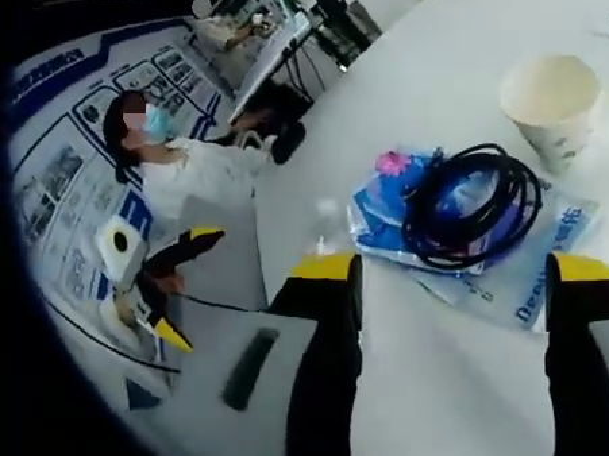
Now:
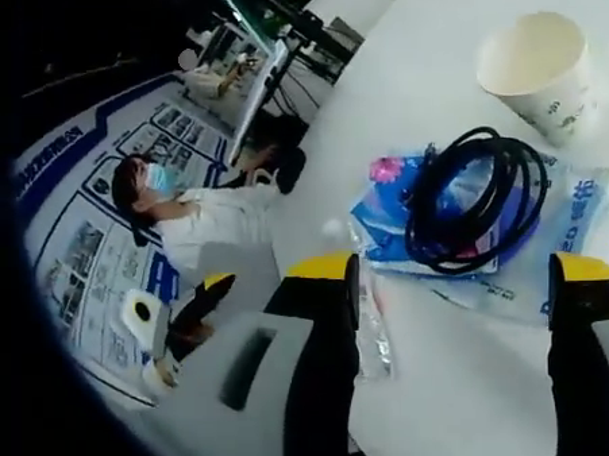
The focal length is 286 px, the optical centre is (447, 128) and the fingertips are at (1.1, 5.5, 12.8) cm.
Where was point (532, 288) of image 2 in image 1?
[512, 292]
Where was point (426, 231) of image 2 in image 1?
[422, 227]
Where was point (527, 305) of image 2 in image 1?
[504, 308]
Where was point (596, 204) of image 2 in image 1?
[580, 230]
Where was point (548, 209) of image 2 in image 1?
[537, 227]
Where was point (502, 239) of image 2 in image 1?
[492, 246]
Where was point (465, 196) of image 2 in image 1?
[466, 202]
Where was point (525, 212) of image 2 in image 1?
[517, 226]
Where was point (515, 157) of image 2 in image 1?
[517, 176]
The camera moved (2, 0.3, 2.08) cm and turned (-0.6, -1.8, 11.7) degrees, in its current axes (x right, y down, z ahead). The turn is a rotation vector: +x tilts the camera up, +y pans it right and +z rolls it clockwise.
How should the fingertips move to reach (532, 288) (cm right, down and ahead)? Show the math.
Match in image 1: (512, 292)
Lens distortion: too large to triangulate
Depth ≈ 15.4 cm
Right of the camera ≈ 5.4 cm
Down from the camera ≈ 10.1 cm
From the fingertips = (right, down, depth) − fingertips = (5.4, 10.1, 15.4) − (1.1, 5.5, 12.8) = (4.3, 4.6, 2.6) cm
Between the fingers? no
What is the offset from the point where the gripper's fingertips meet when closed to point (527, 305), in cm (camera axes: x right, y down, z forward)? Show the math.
Match in image 1: (504, 308)
Lens distortion: too large to triangulate
Depth ≈ 14.9 cm
Right of the camera ≈ 5.0 cm
Down from the camera ≈ 11.1 cm
From the fingertips = (right, down, depth) − fingertips = (5.0, 11.1, 14.9) − (1.1, 5.5, 12.8) = (3.9, 5.6, 2.1) cm
Between the fingers? no
